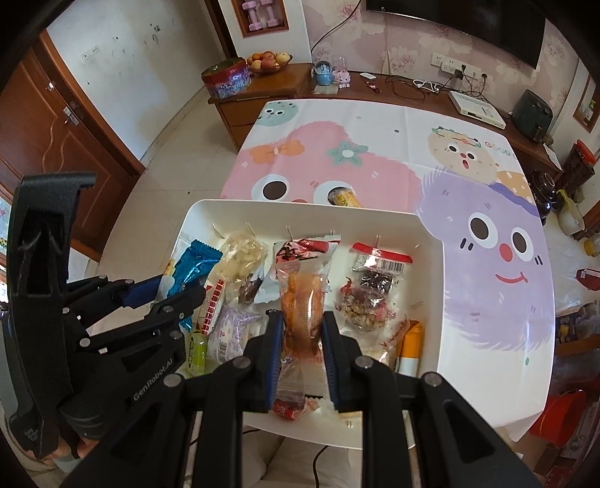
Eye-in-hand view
> How far away does the spot at pixel column 284, row 365 sit from the point where this was shot?
Approx. 12.0 cm
> Judging from the image, how far is the spot at pixel column 473, row 335 from the spot at pixel column 305, row 430?
Approx. 24.8 cm
> how far away is the spot at pixel column 305, row 430 from the camera in this shot
Approx. 19.1 cm
